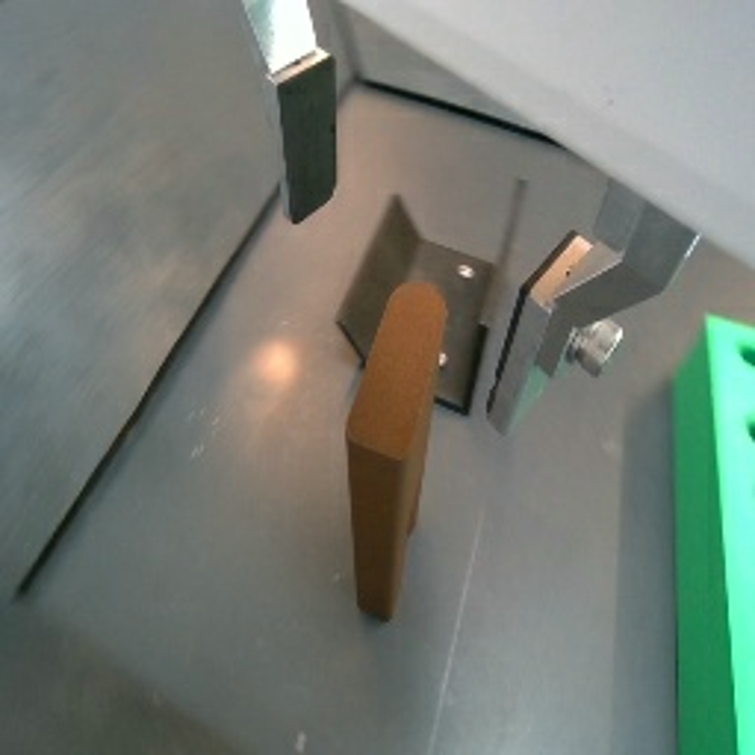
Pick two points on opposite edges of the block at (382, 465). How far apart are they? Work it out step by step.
Real size ≈ 15.0 cm
Endpoints: (362, 606), (409, 285)
Size in the image = √((409 − 362)² + (606 − 285)²) = 324 px
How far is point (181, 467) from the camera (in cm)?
32.2
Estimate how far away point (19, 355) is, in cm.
29.2
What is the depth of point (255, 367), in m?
0.361
